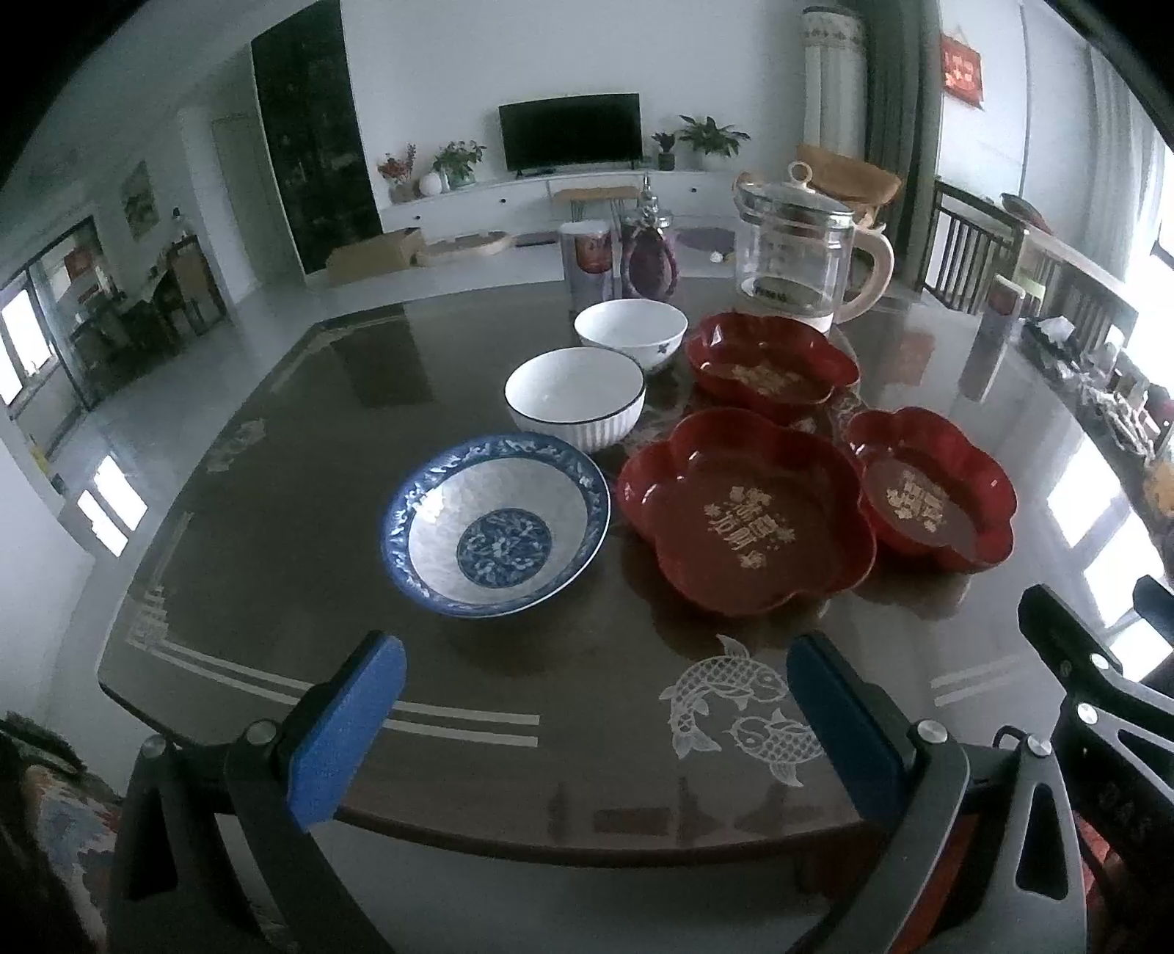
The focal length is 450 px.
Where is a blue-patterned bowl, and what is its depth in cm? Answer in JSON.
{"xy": [498, 522], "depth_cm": 33.1}
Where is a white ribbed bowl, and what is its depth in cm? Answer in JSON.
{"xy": [575, 397], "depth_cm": 38.9}
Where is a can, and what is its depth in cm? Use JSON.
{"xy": [587, 260], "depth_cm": 49.1}
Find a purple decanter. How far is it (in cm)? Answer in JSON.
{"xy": [649, 253], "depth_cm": 47.8}
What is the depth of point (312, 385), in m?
0.523
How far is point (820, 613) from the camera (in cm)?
26.9
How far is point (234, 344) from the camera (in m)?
2.236
